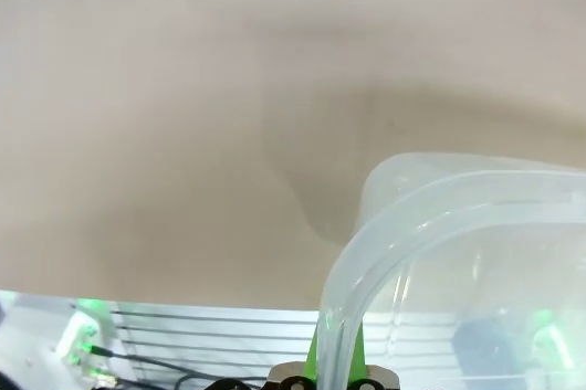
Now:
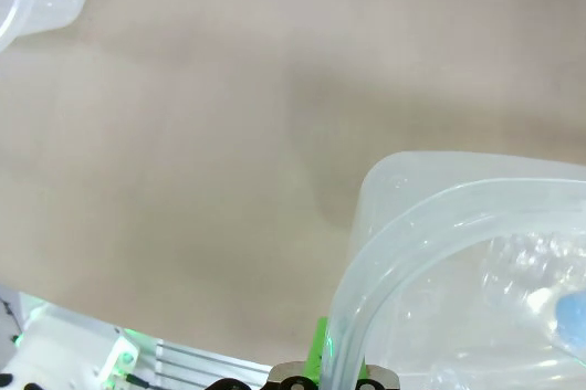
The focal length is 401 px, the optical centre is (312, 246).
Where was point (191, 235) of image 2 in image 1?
[32, 186]
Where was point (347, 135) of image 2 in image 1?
[106, 34]
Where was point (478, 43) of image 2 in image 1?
out of view
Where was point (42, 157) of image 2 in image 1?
out of view
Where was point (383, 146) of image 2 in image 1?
[141, 28]
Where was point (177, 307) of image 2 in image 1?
[52, 260]
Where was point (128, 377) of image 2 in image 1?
[93, 349]
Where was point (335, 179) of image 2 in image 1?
[112, 82]
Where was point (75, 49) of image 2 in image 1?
out of view
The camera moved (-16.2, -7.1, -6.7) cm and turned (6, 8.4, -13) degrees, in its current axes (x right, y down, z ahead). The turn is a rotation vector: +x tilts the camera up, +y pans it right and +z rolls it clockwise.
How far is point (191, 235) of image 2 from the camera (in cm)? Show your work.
In image 1: (32, 186)
Lens distortion: too large to triangulate
Depth ≈ 31.4 cm
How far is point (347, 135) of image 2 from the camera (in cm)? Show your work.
In image 1: (106, 34)
Lens distortion: too large to triangulate
Depth ≈ 28.0 cm
